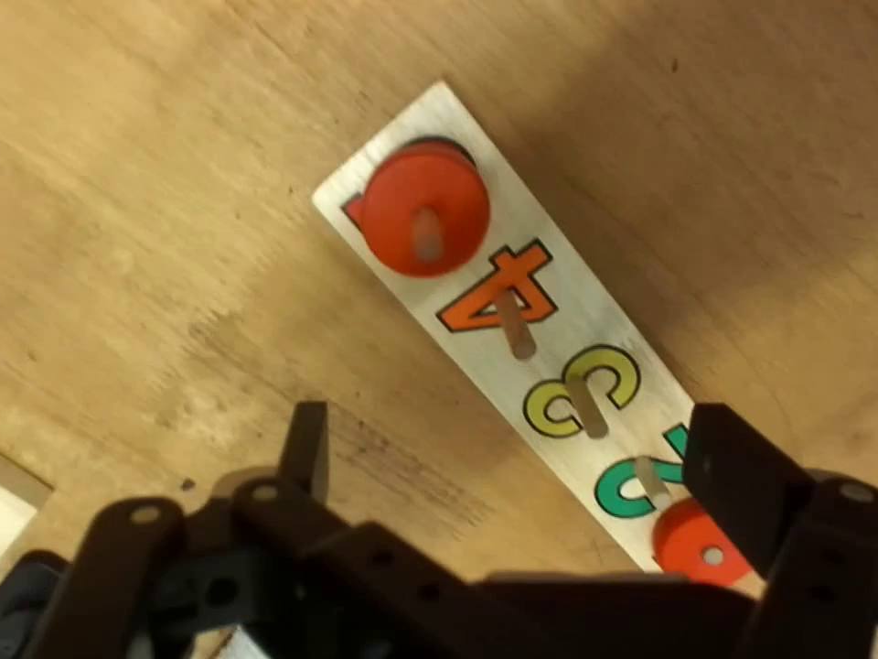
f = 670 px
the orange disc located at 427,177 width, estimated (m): 0.039
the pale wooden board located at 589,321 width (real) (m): 0.055
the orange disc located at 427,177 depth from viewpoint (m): 0.199
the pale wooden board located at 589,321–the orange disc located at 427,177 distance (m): 0.078
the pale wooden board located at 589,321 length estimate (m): 0.154
